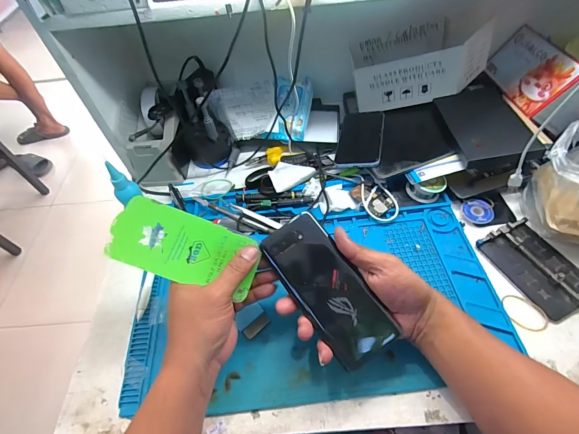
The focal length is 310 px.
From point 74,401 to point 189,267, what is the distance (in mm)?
221

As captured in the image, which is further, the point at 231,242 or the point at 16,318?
the point at 16,318

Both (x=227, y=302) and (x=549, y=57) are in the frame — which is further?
(x=549, y=57)

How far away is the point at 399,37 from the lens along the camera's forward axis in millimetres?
588

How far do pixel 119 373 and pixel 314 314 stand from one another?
25.5 cm

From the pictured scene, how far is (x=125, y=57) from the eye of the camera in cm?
51.2

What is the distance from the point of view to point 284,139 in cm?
57.3

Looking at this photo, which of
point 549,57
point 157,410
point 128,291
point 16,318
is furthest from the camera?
point 16,318

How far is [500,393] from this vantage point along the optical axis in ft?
0.962

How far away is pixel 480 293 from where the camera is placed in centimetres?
41.4

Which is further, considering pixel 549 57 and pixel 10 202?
pixel 10 202

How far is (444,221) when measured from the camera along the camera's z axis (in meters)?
0.484

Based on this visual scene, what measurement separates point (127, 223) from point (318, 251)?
0.688 ft

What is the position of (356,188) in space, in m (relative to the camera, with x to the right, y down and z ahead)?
(0.112, -0.048, 0.521)

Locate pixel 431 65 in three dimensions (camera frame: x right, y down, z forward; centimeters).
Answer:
(23.6, -25.3, 52.1)

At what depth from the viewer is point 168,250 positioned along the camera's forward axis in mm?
342

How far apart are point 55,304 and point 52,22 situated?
144.6 cm

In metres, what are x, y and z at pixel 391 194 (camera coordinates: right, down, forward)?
(0.163, -0.037, 0.502)

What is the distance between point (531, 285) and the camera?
1.361 feet

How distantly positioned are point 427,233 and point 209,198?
353mm

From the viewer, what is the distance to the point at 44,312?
4.527 feet

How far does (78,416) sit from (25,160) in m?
1.718

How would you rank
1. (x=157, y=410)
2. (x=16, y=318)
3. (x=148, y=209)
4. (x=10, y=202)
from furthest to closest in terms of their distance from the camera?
(x=10, y=202), (x=16, y=318), (x=148, y=209), (x=157, y=410)
